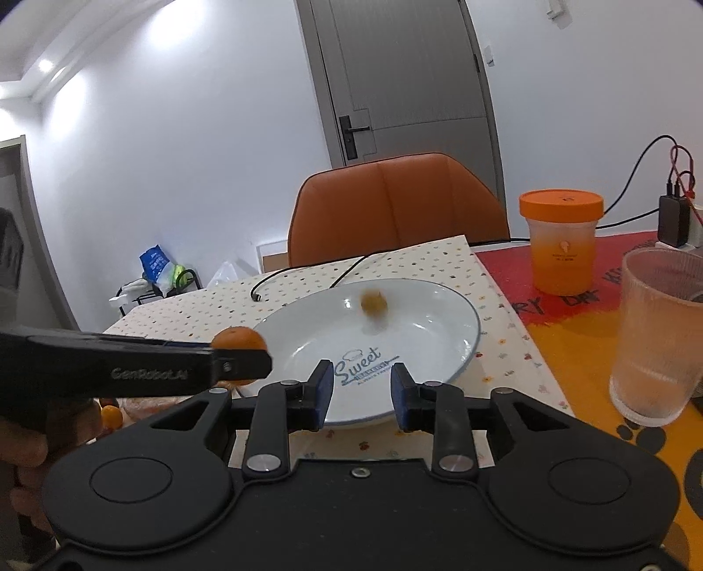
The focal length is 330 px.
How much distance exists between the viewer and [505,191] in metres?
1.601

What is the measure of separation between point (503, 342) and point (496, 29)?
1.500 metres

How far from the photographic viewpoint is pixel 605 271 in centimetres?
34.3

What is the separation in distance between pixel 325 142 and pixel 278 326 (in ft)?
4.916

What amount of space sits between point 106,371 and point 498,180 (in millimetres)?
1813

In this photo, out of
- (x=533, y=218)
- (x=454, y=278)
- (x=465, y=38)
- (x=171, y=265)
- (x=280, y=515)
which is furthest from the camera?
(x=171, y=265)

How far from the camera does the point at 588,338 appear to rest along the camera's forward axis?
0.244 metres

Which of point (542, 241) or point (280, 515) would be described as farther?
point (542, 241)

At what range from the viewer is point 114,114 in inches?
58.44

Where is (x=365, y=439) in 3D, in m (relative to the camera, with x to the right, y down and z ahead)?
(0.003, 0.100, 0.207)

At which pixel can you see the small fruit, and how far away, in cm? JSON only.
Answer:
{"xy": [374, 304], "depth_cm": 33.7}

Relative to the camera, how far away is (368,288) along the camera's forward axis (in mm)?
349

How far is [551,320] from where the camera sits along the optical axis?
0.937ft

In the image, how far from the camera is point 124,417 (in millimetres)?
256

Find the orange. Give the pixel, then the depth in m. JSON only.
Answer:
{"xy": [237, 338], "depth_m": 0.198}

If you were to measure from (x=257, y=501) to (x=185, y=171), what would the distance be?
2044 millimetres

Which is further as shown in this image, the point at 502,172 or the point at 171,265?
the point at 171,265

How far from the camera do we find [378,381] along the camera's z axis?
0.836ft

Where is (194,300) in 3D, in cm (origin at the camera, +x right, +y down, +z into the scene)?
(-30.5, 1.6, 54.6)
